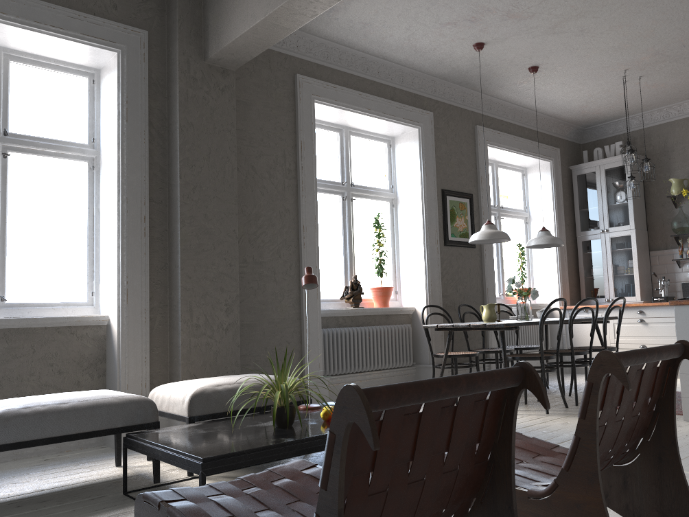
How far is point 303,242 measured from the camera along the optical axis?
5253mm

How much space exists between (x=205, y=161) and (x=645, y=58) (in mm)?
4502

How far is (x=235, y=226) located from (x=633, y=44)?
4.14 m

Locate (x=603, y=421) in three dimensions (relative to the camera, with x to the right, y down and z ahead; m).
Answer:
(0.73, 0.46, 1.69)

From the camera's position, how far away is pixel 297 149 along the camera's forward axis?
17.5ft

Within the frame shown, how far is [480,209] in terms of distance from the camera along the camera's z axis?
22.6 ft

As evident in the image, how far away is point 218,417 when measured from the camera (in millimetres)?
3444

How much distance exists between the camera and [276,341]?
5.03 metres

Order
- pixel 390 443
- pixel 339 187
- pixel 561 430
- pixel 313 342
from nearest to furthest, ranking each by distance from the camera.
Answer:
1. pixel 390 443
2. pixel 561 430
3. pixel 313 342
4. pixel 339 187

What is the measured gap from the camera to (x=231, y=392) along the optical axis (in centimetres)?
353

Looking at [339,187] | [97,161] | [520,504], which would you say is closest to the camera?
[520,504]

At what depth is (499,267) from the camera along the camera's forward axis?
25.2ft

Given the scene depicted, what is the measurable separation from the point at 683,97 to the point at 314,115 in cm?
469

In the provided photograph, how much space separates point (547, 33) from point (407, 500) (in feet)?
17.0

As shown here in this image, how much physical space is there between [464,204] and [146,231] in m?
3.63

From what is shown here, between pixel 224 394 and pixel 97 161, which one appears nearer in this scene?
pixel 224 394

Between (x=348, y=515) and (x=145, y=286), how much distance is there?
139 inches

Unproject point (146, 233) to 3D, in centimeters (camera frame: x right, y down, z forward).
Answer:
(-141, -18, 439)

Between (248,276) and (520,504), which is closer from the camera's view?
(520,504)

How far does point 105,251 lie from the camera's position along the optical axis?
14.7ft

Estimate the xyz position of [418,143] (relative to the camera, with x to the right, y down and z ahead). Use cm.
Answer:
(77, -121, 636)

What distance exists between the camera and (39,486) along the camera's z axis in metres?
3.26

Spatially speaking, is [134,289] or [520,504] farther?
[134,289]
